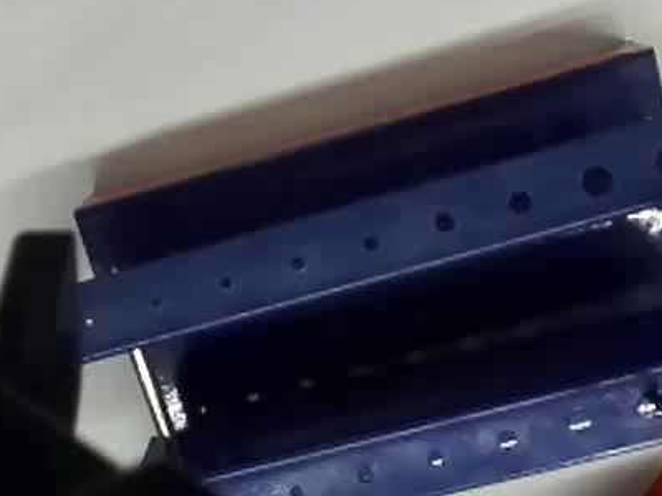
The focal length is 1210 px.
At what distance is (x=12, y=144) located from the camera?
0.422 metres

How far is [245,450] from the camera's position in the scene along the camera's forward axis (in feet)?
1.269

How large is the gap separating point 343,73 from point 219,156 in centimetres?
5.1

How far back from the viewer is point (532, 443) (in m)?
0.379

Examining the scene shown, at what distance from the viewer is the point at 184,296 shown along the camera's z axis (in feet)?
1.224

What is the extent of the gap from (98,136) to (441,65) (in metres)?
0.120

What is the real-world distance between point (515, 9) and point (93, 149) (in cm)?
15.1

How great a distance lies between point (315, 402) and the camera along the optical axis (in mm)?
398

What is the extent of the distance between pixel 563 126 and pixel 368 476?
12.8 cm

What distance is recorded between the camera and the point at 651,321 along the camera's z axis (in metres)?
0.391

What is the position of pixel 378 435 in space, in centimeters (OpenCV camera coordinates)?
(1.4, 5.8, 37.8)

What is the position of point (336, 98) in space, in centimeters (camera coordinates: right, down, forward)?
(0.1, -5.1, 41.5)

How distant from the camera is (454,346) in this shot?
403 mm

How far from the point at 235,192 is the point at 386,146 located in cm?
5.2

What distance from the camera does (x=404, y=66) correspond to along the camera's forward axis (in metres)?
0.412

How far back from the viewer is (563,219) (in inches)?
14.33

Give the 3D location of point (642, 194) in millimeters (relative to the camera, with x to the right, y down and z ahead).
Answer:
(90, -16, 362)

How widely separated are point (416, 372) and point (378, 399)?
0.054 ft
